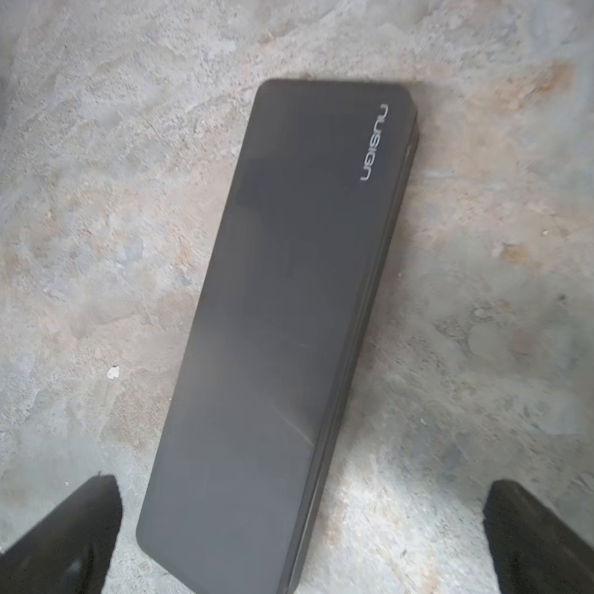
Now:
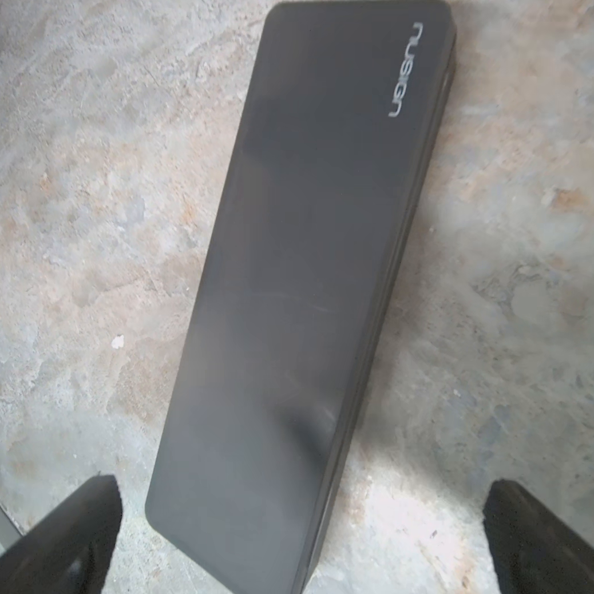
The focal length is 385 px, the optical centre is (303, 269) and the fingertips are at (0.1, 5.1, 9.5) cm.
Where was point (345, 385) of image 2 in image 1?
[325, 408]
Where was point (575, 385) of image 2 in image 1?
[523, 415]
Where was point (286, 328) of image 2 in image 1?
[271, 361]
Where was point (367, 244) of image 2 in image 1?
[342, 287]
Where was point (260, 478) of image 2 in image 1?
[245, 500]
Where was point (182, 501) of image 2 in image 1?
[172, 524]
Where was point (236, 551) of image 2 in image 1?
[221, 570]
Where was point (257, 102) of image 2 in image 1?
[249, 162]
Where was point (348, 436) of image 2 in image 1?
[327, 460]
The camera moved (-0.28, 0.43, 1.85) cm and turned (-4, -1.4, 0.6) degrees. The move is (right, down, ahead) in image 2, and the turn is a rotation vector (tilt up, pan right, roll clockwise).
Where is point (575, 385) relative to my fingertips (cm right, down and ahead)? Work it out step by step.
Same point in image 1: (523, 415)
Lens distortion: small
Without the rotation = (523, 415) rotated by (4, 1.4, -0.6) degrees = (532, 385)
Disparity in x = 532 - 575 = -43 px
Pixels from centre = 532 - 303 = 229 px
Depth = (focal length * move right - pixels from centre * move ahead) / disparity = (385 * (-0.28) - 229 * 1.85) / (-43) = (-107.8 - 423.65) / (-43) = -531.45 / (-43) = 12.4 cm
Right of the camera: about 8.8 cm
Down from the camera: about 3.5 cm
Offset = (right, down, depth) - fingertips = (8.8, 3.5, 12.4) - (0.1, 5.1, 9.5) = (8.7, -1.6, 2.9) cm
Between the fingers? no
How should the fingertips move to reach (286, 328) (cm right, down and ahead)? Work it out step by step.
Same point in image 1: (271, 361)
Lens distortion: small
Without the rotation = (271, 361) rotated by (4, 1.4, -0.6) degrees = (282, 333)
Disparity in y = 333 - 328 = 5 px, too small to triangulate
Estimated depth: about 14.0 cm
Right of the camera = (x - centre x) * depth / focal length = (286 - 303) * 14.0 / 385 = -0.6 cm
Down from the camera = (y - centre y) * depth / focal length = (328 - 269) * 14.0 / 385 = 2.1 cm
Offset = (right, down, depth) - fingertips = (-0.6, 2.1, 14.0) - (0.1, 5.1, 9.5) = (-0.7, -3.0, 4.5) cm
Between the fingers? no
